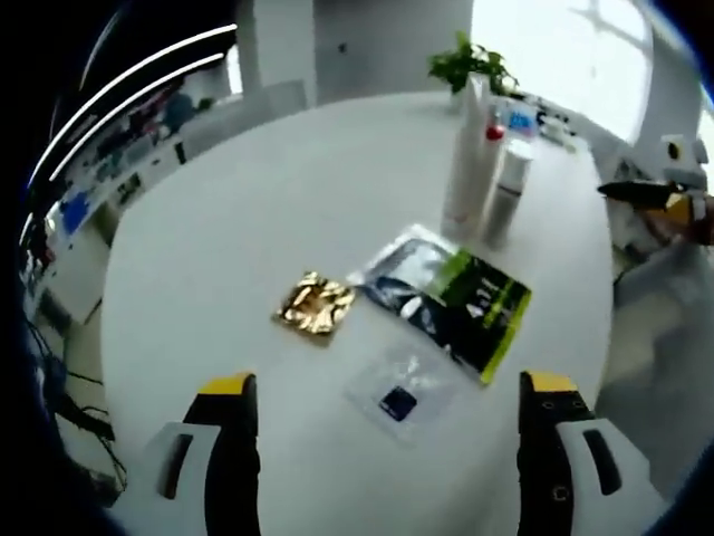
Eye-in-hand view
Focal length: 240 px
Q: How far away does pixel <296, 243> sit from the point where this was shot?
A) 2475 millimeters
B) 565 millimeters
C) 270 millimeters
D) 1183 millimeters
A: C) 270 millimeters
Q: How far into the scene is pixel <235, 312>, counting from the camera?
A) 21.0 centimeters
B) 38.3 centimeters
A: A) 21.0 centimeters
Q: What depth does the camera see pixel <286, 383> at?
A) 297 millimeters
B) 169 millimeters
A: B) 169 millimeters
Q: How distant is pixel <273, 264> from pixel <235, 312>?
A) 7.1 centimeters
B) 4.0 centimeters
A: A) 7.1 centimeters
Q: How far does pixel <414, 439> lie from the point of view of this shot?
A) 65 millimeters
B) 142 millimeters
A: B) 142 millimeters
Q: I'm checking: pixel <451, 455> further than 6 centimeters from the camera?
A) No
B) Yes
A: B) Yes
